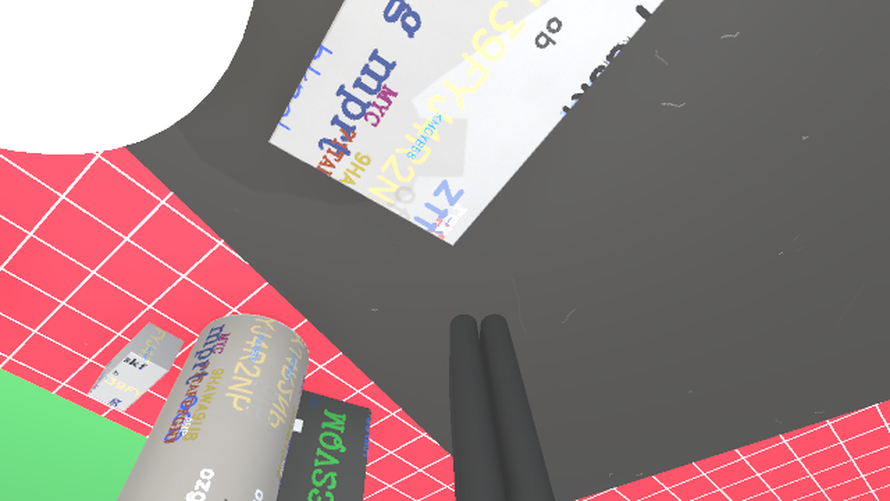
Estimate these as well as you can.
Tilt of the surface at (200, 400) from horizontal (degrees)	90
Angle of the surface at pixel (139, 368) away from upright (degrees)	89
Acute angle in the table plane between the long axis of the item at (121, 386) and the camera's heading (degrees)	50
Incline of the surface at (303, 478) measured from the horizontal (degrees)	90
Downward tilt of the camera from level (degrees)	54
